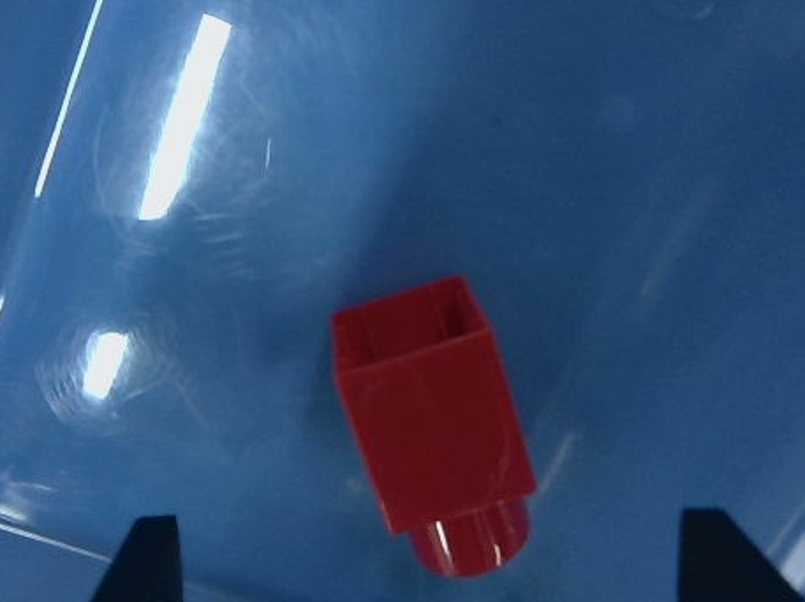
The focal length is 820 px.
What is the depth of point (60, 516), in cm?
19.4
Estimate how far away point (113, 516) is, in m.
0.195
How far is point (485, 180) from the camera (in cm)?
17.6
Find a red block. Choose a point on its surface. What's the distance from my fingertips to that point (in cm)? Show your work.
Where the fingertips would meet: at (423, 530), depth ≈ 16.0 cm
Red block: at (420, 374), depth ≈ 15.4 cm
Forward = object depth - fingertip depth = 15.4 - 16.0 = -0.6 cm
Right of the fingertips ≈ -0.1 cm
Down from the fingertips ≈ -3.2 cm
Straight-line distance = sqrt(forward^2 + right^2 + down^2) = sqrt((-0.6)^2 + (-0.1)^2 + (-3.2)^2) = 3.3 cm
